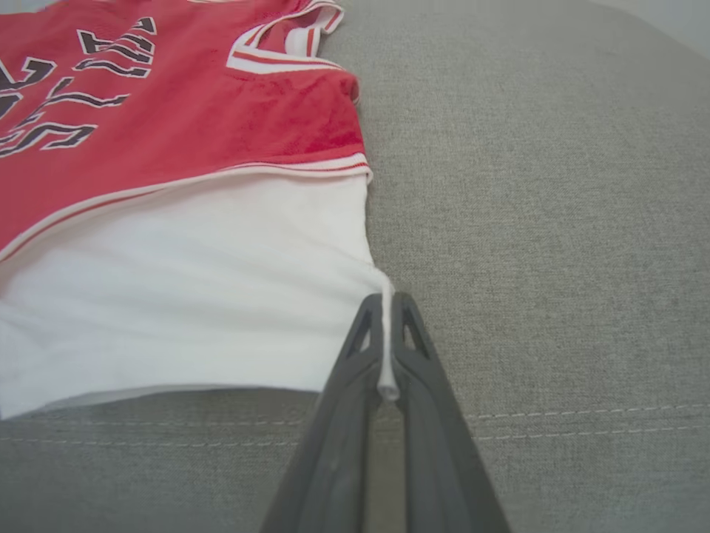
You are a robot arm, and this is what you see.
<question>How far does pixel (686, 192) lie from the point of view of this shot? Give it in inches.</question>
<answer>6.1</answer>
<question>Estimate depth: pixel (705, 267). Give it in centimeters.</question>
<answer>13.2</answer>
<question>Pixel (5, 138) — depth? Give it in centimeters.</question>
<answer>21.1</answer>
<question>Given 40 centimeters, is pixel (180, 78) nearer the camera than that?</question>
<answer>Yes</answer>
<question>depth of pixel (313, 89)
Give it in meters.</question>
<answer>0.209</answer>
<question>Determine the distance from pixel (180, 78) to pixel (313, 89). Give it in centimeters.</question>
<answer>9.1</answer>
